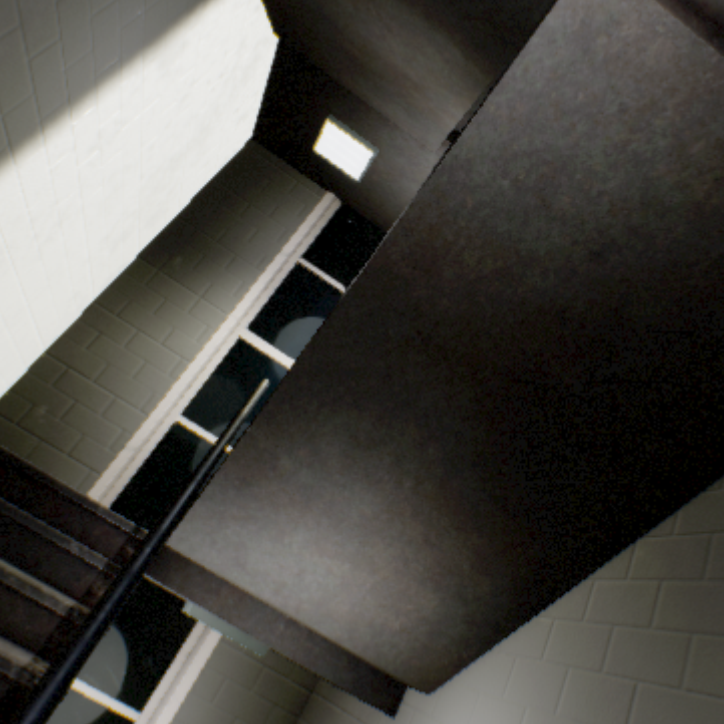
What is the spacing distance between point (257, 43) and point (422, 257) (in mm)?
3280

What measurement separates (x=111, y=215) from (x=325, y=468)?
8.68 feet

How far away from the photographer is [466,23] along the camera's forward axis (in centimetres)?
239

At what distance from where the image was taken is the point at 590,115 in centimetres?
170

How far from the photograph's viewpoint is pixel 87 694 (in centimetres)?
490

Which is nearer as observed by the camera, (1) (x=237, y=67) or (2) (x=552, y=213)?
(2) (x=552, y=213)

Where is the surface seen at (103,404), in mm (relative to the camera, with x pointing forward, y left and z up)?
(5209, 1882, -261)

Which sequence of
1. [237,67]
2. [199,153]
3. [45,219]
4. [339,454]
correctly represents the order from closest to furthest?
1. [339,454]
2. [45,219]
3. [237,67]
4. [199,153]

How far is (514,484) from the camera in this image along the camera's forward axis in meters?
2.56

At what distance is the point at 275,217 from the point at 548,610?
429 centimetres

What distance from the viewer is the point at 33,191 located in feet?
10.9

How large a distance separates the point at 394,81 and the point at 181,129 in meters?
1.56

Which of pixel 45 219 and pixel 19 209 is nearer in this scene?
pixel 19 209

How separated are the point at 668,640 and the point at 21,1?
10.2 ft

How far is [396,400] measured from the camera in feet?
8.14

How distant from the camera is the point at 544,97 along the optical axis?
1713 mm

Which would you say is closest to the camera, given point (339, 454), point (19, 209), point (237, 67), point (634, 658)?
point (634, 658)

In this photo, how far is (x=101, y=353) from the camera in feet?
17.4

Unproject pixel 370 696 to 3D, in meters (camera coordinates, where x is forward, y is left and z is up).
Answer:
(3.67, -0.08, -1.71)

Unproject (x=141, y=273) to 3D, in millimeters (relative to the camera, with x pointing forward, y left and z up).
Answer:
(5531, 1773, 768)

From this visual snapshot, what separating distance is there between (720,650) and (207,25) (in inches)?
151

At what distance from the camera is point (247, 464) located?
2883 mm

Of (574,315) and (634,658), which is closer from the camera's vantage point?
(574,315)
